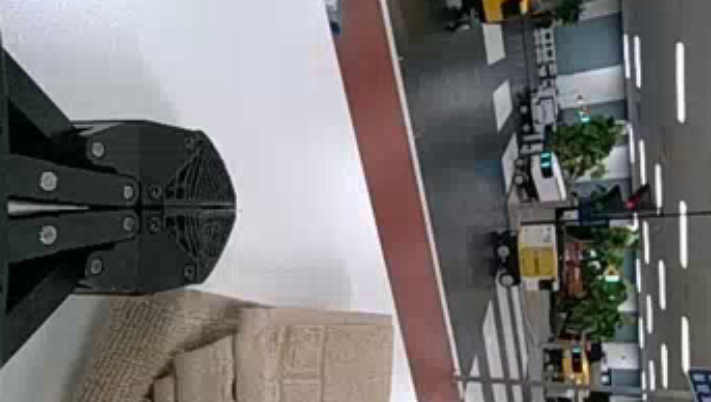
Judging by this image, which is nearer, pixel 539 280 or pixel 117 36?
pixel 117 36

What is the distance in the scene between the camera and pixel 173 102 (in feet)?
0.747

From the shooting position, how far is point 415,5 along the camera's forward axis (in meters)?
3.464

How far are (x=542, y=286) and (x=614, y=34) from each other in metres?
10.464

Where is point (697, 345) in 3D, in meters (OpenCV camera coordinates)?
(5.410, 2.281, 6.668)

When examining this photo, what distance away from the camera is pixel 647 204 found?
223.81 inches

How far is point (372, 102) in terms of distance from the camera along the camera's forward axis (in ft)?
8.461

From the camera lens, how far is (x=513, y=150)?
7429 millimetres

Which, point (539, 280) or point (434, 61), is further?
point (539, 280)

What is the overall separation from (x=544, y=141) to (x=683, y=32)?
2838mm

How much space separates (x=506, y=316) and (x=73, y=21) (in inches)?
233.20

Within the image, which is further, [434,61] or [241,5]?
[434,61]

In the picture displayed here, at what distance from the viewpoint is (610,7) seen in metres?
12.133

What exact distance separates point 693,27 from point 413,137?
5.599m

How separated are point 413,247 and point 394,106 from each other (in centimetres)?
93.7

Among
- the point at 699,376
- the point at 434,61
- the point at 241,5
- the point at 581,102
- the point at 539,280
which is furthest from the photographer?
the point at 581,102

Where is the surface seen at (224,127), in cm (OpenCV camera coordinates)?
(-7.3, -4.1, 25.8)

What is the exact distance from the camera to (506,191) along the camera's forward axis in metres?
6.486

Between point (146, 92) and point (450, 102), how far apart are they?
13.592 feet

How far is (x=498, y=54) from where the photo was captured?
22.619ft

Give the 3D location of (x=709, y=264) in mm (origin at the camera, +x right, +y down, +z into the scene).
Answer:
(4971, 886, 5920)

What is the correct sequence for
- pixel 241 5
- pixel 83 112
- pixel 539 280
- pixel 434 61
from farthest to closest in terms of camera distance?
pixel 539 280, pixel 434 61, pixel 241 5, pixel 83 112

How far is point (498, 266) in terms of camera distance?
534.9 centimetres
